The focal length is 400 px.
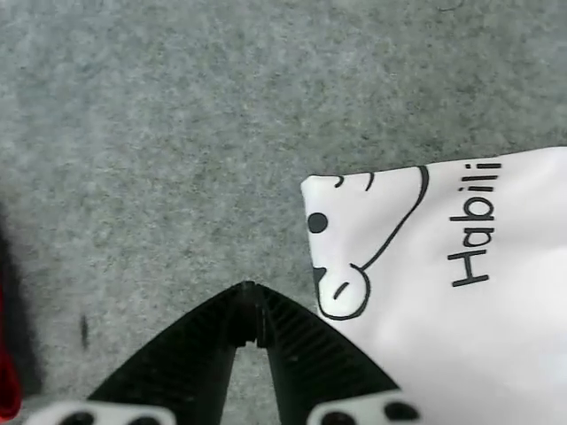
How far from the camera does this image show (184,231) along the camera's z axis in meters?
0.196

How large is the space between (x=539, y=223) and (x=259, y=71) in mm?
154

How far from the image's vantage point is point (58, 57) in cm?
19.6

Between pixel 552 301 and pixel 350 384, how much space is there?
164 mm

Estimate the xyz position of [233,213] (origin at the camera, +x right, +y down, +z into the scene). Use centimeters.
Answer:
(-2.0, 0.2, 19.6)

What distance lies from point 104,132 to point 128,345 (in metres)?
0.105

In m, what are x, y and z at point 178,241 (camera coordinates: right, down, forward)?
(-0.047, 0.016, 0.196)

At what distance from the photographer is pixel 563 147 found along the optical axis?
0.195 m

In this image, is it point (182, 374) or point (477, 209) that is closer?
point (182, 374)

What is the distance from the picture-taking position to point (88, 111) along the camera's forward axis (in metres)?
0.196

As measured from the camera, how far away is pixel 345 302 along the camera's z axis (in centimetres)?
19.6

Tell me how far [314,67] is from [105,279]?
5.68 inches

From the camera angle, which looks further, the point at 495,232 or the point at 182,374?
the point at 495,232

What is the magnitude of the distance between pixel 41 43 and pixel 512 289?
257mm

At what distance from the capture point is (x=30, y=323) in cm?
19.8

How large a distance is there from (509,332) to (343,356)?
0.145 m

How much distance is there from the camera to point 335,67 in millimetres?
196

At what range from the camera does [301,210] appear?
19.6 cm

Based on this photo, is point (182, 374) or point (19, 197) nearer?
point (182, 374)

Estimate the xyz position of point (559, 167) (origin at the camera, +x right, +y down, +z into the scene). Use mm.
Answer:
(138, -20, 195)

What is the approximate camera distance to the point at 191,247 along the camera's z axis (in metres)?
0.196
